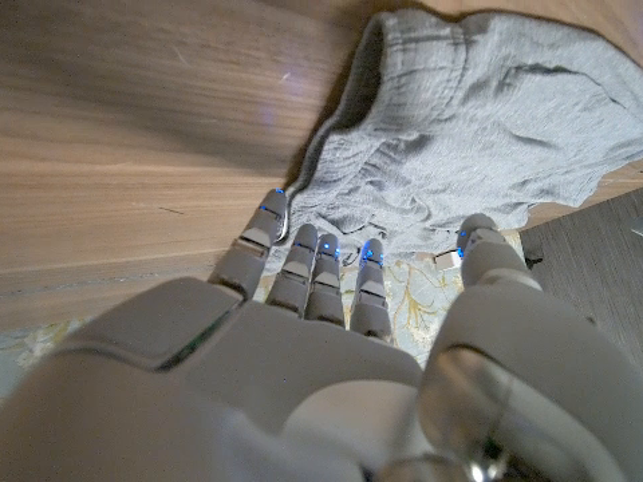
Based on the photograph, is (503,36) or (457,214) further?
(457,214)

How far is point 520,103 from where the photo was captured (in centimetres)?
16.9

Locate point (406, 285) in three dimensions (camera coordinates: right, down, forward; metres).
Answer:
(0.257, 0.124, 0.861)

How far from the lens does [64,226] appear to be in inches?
9.14

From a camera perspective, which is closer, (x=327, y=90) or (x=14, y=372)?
(x=327, y=90)

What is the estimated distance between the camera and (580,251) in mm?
1592

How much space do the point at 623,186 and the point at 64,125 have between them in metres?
0.787

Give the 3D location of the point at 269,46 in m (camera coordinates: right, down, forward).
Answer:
(-0.019, -0.069, 0.120)

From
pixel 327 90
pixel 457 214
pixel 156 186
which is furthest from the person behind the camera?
pixel 457 214

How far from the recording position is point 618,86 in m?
0.176

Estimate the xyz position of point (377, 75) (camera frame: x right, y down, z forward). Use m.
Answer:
(0.026, -0.069, 0.136)

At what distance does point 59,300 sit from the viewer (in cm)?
42.2

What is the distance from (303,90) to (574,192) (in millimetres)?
424

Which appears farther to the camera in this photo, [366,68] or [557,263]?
[557,263]

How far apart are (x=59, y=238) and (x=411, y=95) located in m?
0.267

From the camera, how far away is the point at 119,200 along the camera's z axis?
0.210 m

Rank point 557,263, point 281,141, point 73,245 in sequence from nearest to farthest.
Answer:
1. point 281,141
2. point 73,245
3. point 557,263

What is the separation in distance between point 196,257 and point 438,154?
0.966ft

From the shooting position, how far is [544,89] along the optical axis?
0.529ft

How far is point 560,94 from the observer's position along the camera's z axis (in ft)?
0.562

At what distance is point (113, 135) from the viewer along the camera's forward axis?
15.3 cm

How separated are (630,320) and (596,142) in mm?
1875
